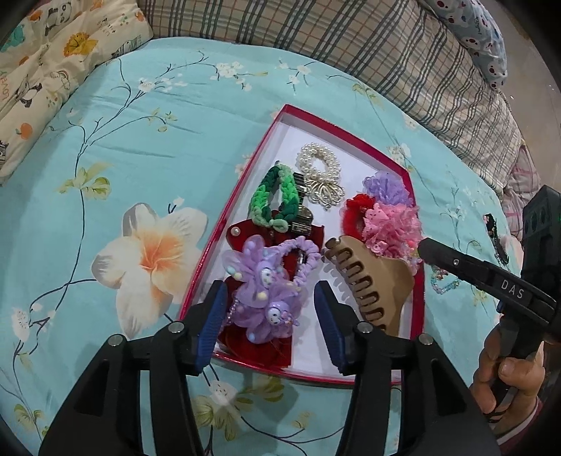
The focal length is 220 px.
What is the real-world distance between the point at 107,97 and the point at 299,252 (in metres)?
0.328

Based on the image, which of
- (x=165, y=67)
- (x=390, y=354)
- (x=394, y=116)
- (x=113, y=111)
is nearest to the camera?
(x=390, y=354)

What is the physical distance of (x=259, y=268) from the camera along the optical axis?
0.122m

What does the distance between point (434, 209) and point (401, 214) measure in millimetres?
228

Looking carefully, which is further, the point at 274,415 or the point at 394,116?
the point at 394,116

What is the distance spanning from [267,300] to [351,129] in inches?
11.65

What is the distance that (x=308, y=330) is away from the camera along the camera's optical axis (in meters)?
0.156

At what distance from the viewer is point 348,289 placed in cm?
18.3

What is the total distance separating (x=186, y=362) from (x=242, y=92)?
31.0 centimetres

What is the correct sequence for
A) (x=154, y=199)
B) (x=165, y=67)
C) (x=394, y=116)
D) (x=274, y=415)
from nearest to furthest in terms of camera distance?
(x=274, y=415) → (x=154, y=199) → (x=165, y=67) → (x=394, y=116)

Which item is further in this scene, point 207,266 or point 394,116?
point 394,116

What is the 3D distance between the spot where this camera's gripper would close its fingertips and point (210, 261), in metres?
0.052

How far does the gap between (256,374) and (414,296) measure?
0.176 metres

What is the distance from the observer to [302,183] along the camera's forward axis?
8.10 inches

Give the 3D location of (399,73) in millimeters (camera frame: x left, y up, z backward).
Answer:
(-277, 334, -308)

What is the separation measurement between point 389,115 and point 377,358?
0.439 meters

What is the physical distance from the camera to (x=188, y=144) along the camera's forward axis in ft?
0.676

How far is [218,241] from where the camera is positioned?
0.509ft

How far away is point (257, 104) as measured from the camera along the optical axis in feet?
0.849

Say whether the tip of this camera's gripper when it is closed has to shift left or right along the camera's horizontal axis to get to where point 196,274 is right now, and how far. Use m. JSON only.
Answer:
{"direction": "left", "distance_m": 0.046}

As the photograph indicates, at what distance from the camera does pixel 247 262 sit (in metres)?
0.125

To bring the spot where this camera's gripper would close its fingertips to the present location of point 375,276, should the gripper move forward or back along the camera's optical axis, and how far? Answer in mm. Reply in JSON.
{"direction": "forward", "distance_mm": 35}

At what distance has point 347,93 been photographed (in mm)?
314

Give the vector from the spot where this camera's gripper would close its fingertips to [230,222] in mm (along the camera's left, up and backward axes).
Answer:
(32, 41, -47)

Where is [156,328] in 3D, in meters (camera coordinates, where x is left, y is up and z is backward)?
(0.077, -0.067, -0.122)

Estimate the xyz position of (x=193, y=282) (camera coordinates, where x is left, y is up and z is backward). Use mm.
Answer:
(47, -33, -126)

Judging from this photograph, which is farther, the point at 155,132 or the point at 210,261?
the point at 155,132
